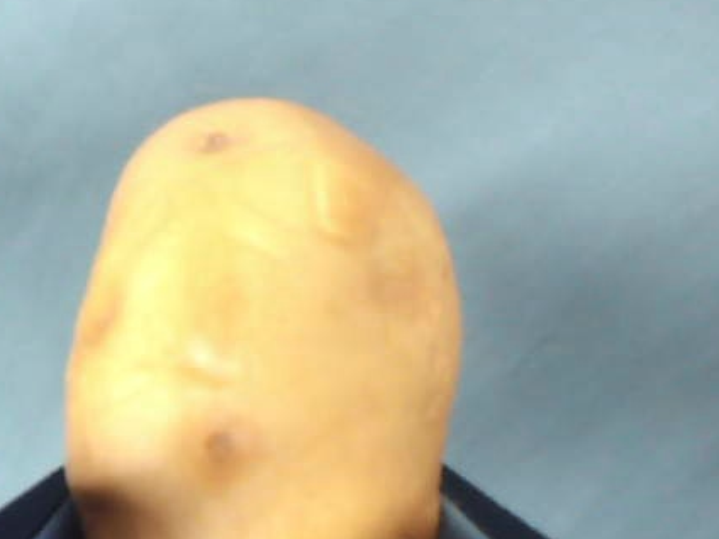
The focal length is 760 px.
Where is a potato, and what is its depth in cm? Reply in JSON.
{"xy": [267, 360], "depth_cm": 11.5}
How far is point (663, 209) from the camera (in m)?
0.31
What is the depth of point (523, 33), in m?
0.32
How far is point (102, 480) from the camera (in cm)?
12.4
